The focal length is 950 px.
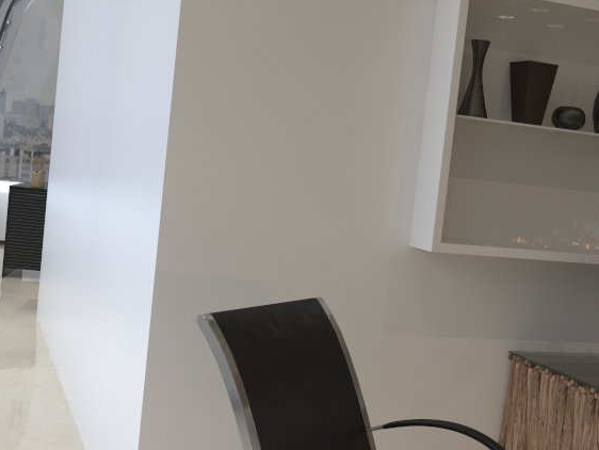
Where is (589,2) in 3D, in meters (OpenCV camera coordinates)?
(1.01, -0.77, 3.28)

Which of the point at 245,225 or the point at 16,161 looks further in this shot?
the point at 16,161

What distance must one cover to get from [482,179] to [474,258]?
0.35 metres

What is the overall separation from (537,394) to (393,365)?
514 millimetres

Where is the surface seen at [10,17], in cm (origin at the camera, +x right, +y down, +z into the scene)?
(-333, -239, 1097)

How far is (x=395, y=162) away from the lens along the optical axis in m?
3.28

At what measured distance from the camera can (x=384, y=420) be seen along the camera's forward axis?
3364 millimetres

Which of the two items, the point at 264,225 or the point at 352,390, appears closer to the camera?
the point at 352,390

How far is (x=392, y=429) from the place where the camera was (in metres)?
3.38

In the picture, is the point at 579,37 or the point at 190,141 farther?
the point at 579,37

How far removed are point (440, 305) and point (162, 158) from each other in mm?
1125

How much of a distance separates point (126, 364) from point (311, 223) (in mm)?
856

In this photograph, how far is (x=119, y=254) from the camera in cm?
372

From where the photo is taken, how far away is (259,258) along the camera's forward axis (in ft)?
10.3

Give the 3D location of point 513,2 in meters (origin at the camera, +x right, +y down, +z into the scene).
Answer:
(0.72, -0.75, 3.18)

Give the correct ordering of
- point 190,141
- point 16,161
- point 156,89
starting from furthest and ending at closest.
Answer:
1. point 16,161
2. point 156,89
3. point 190,141

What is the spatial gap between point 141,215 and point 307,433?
1.13 metres

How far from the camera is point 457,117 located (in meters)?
3.15

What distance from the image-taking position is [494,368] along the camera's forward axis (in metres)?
3.49

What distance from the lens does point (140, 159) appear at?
136 inches

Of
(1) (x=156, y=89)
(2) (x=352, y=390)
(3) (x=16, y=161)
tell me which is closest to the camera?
(2) (x=352, y=390)

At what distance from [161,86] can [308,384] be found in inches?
45.4

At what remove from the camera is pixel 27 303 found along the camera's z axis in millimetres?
7626
